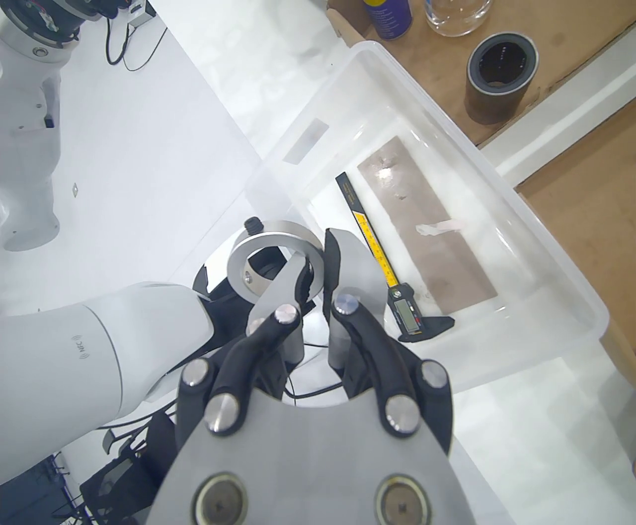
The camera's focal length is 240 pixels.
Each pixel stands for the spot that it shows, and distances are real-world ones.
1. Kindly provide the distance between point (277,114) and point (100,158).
2632 millimetres.
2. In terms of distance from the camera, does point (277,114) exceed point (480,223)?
Yes.
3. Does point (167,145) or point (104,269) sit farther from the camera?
Point (104,269).
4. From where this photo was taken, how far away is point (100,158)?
2038 millimetres.
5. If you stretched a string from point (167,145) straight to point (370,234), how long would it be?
1856 millimetres.
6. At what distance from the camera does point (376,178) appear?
299 millimetres.
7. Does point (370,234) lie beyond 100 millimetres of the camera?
Yes.
